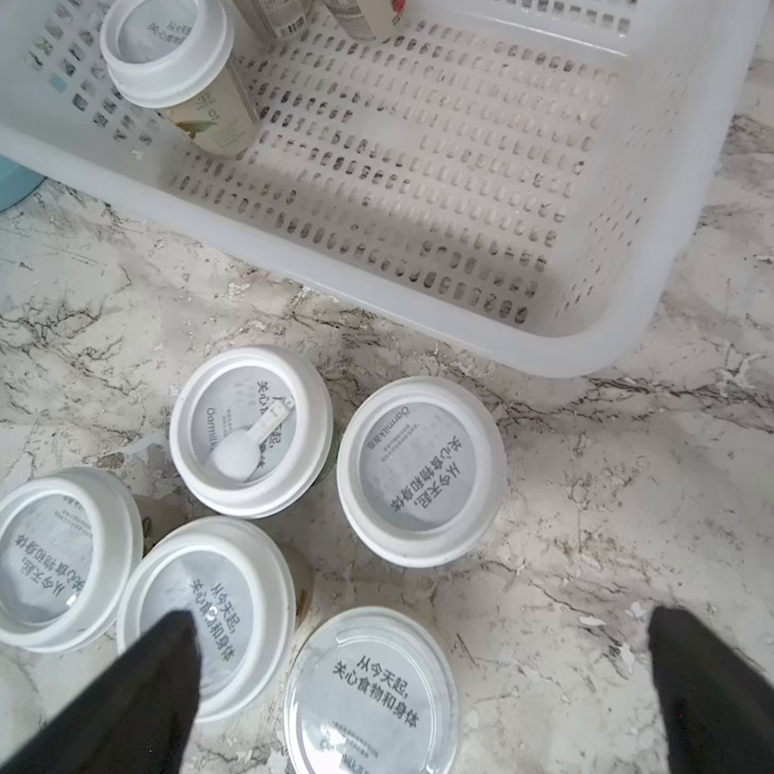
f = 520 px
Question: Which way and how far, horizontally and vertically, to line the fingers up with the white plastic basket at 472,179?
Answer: Roughly 3.5 cm right and 3.0 cm up.

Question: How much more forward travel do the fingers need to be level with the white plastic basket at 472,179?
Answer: 27.3 cm more.

